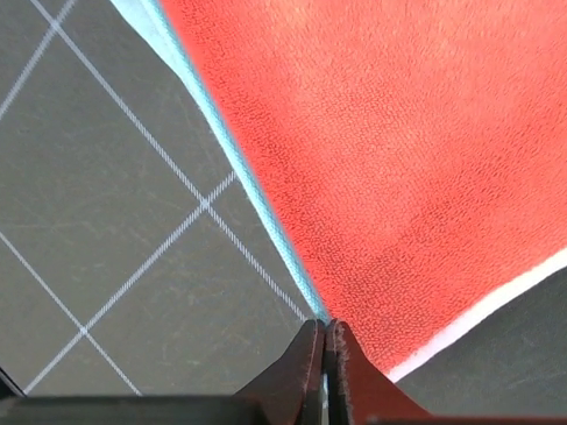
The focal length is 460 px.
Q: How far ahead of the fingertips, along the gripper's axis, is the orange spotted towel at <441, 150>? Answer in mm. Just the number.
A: 62
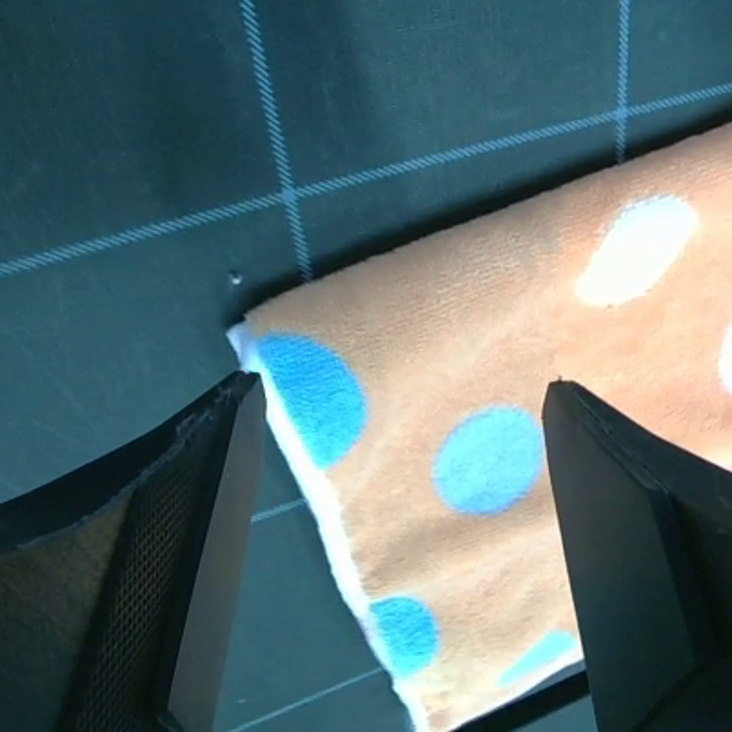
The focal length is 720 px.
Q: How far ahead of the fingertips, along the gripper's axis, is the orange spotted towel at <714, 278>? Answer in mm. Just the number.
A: 85
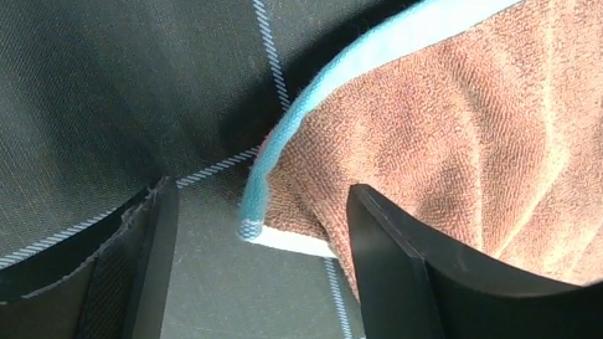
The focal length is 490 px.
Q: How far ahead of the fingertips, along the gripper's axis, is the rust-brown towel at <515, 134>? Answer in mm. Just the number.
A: 39
